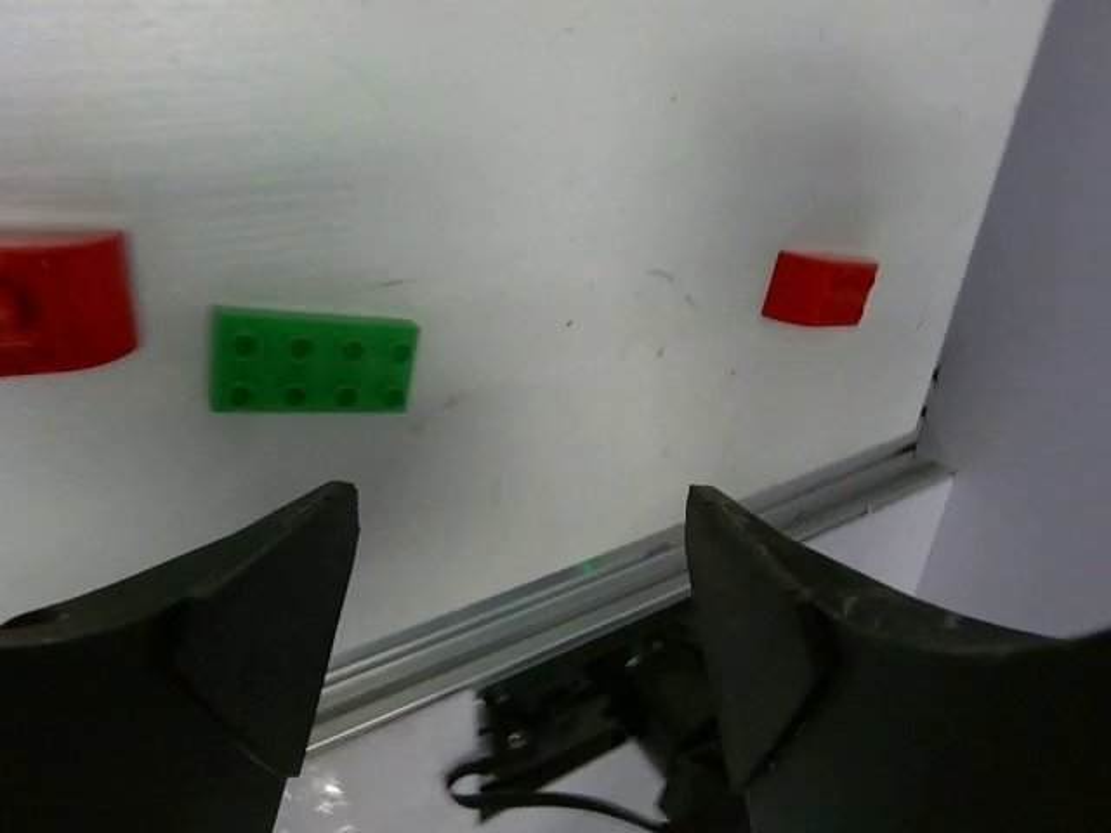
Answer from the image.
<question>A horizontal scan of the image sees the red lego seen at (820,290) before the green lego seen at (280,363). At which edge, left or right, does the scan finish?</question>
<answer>left</answer>
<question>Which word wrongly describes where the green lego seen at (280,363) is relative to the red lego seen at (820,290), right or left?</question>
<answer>right</answer>
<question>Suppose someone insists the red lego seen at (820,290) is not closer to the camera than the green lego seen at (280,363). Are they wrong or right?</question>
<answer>right</answer>
